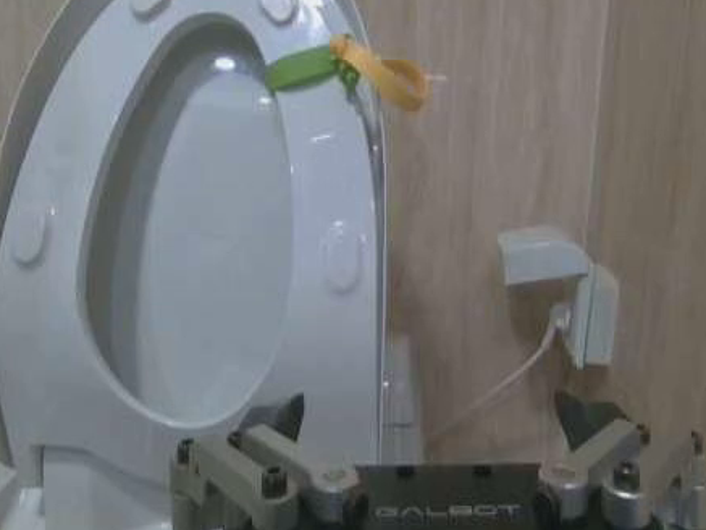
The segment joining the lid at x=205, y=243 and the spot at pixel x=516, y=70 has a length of 493 mm.
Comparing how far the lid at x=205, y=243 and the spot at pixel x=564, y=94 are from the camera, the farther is the spot at pixel x=564, y=94.
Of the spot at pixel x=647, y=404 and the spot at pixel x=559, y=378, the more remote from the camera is the spot at pixel x=559, y=378.
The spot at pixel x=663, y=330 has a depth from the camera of 527 mm.
